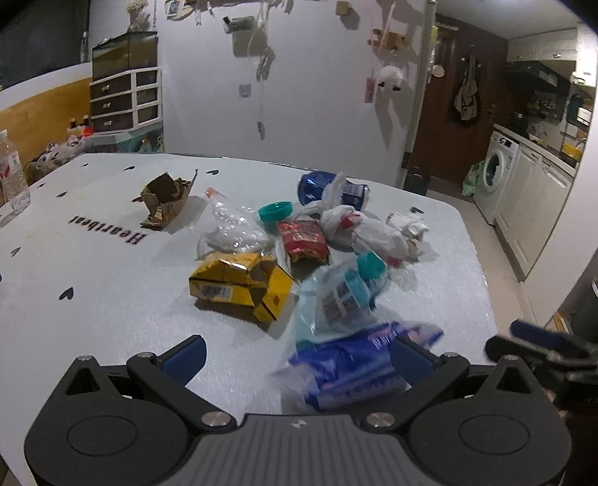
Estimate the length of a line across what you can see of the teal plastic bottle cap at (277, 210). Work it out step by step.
True size ≈ 4.7 cm
Endpoints: (260, 217), (292, 206)
Size in pixels = sqrt((292 - 260)^2 + (217 - 206)^2) = 34 px
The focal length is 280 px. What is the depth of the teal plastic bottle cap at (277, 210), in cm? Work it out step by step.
Distance from the camera = focal length * true size / size in pixels = 280 * 4.7 / 34 = 38.7 cm
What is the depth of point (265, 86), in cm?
93.7
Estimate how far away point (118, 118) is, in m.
0.94
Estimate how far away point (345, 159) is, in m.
1.04
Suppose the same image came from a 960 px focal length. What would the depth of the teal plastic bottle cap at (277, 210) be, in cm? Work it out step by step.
Distance from the camera = focal length * true size / size in pixels = 960 * 4.7 / 34 = 132.7 cm
